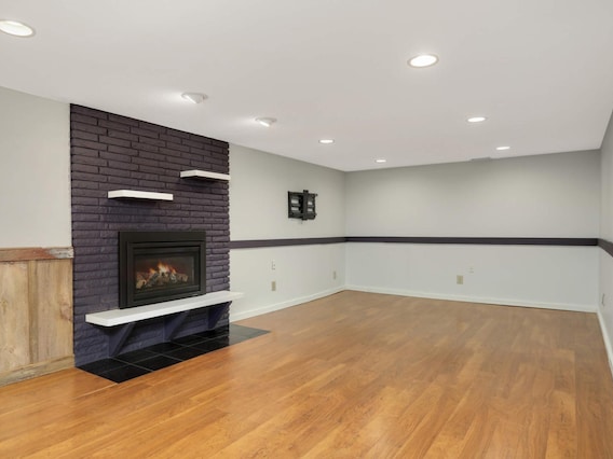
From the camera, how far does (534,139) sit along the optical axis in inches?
185

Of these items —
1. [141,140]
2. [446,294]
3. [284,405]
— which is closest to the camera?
[284,405]

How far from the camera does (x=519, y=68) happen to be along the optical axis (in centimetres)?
259

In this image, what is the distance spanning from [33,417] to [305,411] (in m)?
1.64

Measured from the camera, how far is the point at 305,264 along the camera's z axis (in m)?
6.21

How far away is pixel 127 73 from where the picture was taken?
2613mm

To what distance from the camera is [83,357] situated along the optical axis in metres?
3.31

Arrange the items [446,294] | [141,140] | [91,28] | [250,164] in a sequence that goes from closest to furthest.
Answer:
[91,28], [141,140], [250,164], [446,294]

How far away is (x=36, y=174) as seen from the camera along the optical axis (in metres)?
3.06

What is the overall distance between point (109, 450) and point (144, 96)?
2.40 metres

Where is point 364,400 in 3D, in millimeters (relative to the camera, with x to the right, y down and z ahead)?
(378, 1125, 2687)

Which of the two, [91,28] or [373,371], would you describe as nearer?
[91,28]

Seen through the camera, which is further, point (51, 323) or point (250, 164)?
point (250, 164)

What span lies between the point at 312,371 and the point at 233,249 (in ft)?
6.91

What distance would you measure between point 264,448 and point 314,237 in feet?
14.7

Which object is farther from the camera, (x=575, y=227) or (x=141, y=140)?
(x=575, y=227)

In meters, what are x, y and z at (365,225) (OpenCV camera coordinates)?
(1.03, -0.07, 7.17)

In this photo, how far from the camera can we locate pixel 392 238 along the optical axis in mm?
6879

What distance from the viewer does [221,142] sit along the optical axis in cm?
470

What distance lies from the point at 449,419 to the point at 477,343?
1.79 metres

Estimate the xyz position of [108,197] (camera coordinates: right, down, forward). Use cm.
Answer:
(-174, -28, 351)

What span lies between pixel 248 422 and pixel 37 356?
1.86 metres

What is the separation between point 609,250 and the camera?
3.75 m
